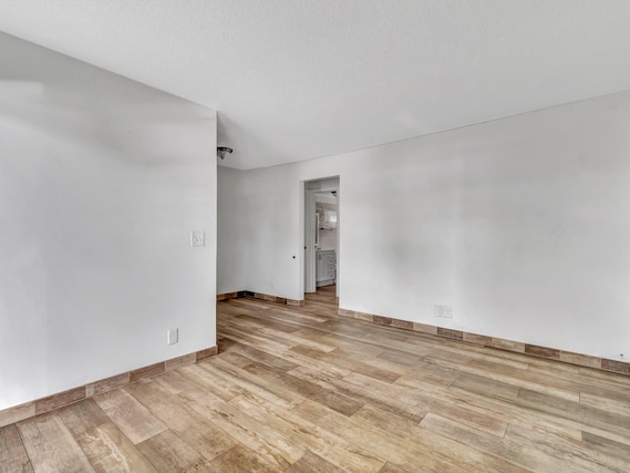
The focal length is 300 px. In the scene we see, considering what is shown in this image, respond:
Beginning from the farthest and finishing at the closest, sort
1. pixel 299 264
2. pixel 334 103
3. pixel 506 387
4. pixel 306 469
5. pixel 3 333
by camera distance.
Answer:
pixel 299 264, pixel 334 103, pixel 506 387, pixel 3 333, pixel 306 469

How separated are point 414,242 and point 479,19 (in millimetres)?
2535

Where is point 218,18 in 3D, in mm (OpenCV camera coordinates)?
(-579, -1307, 1785)

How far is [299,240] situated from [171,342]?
2.83 meters

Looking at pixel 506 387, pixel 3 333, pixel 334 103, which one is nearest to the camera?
pixel 3 333

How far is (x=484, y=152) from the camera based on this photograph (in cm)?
337

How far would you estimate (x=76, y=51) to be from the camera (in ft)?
7.00

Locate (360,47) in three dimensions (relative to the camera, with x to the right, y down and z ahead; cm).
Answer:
(31, -131, 207)

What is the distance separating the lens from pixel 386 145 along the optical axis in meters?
4.16

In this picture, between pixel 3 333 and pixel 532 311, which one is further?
pixel 532 311

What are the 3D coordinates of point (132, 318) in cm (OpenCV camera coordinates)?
(-154, 69, 250)

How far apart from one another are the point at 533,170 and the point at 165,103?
3.67 m

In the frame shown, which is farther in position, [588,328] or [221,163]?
[221,163]

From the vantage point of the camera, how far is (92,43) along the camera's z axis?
2.05 m

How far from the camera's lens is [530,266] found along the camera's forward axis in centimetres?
309

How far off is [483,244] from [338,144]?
2.25 m

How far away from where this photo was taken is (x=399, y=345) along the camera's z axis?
11.1ft

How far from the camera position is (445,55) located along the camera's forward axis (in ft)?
7.10

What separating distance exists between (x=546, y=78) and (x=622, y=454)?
2.63 meters

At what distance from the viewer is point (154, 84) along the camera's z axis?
2609 millimetres

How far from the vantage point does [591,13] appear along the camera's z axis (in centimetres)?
174

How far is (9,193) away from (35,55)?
38.8 inches

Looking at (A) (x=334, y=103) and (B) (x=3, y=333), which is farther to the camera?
(A) (x=334, y=103)
